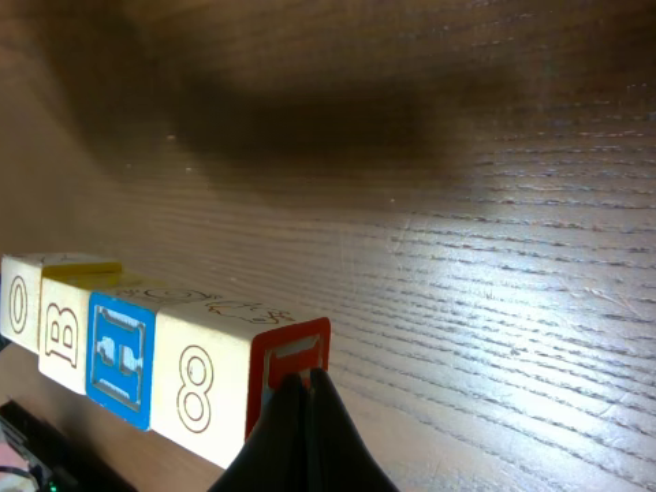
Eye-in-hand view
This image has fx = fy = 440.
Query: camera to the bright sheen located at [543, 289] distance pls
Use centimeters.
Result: 14
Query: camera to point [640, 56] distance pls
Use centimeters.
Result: 11
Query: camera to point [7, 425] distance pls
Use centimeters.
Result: 53
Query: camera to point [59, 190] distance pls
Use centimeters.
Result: 29
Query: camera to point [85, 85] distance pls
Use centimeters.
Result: 23
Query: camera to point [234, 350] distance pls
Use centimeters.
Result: 9
